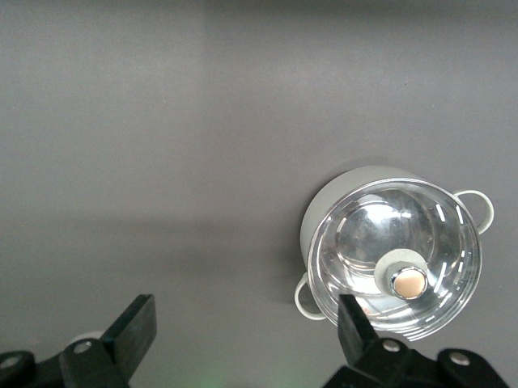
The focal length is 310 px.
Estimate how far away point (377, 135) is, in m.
0.532
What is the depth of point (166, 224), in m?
0.582
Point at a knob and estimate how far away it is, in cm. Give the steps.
Pixel: (405, 280)
Endpoints: (398, 295), (422, 271)
Span in the image = √((422 − 398)² + (295 − 271)²) = 34 px
Actual span ≈ 4.2 cm
Distance = focal length × actual span ÷ span in the image = 310 × 4.2 ÷ 34 = 38.3 cm
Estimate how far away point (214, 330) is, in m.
0.622
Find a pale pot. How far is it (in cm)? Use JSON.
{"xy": [348, 189], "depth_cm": 43.8}
